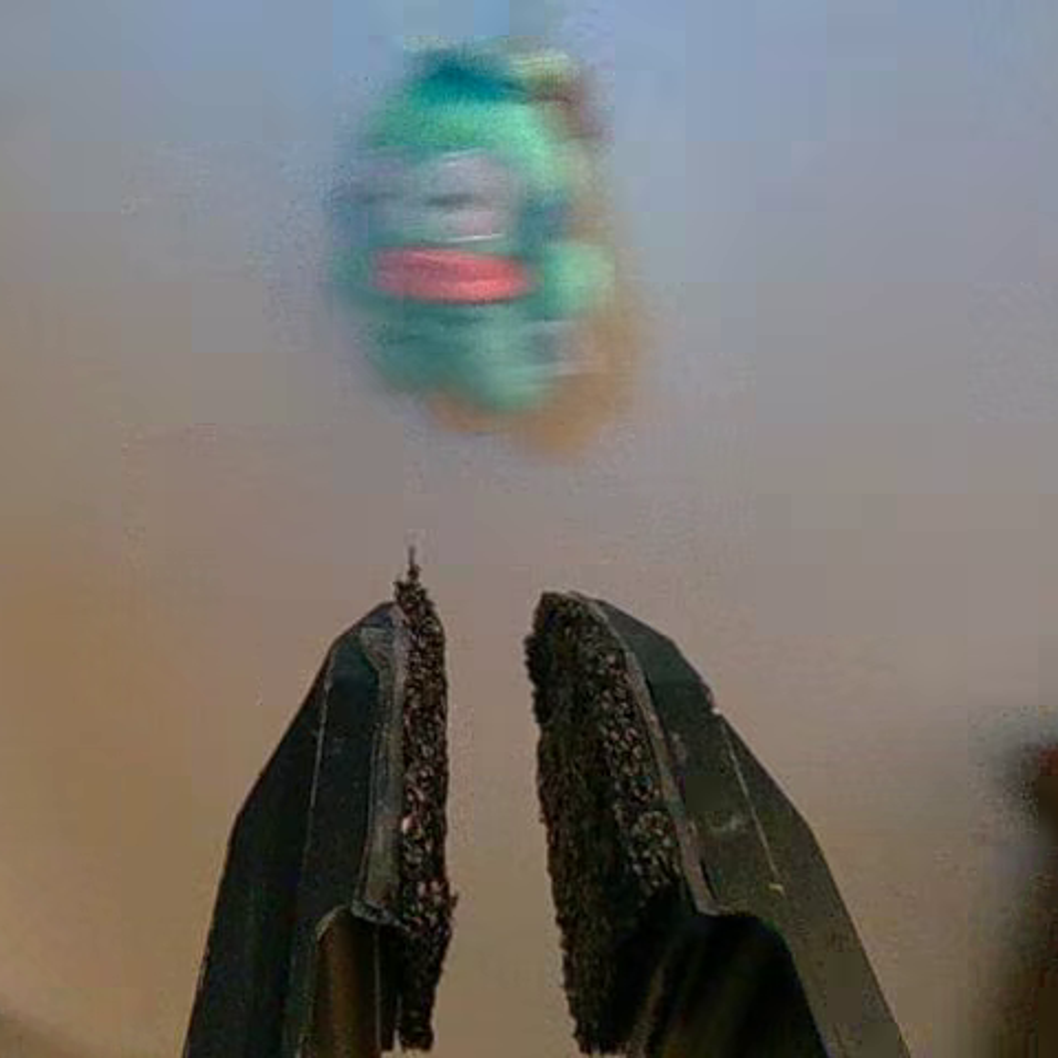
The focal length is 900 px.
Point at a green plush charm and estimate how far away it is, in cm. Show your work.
Position in the image: (470, 276)
Endpoints: (467, 403), (490, 51)
Size in the image = sqrt((490 - 467)^2 + (403 - 51)^2) = 353 px
Real size ≈ 9.3 cm
Distance from the camera = focal length * real size / size in the image = 900 * 9.3 / 353 = 23.7 cm
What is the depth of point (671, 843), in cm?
7.2
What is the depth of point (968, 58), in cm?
18.2
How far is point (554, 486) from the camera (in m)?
0.270
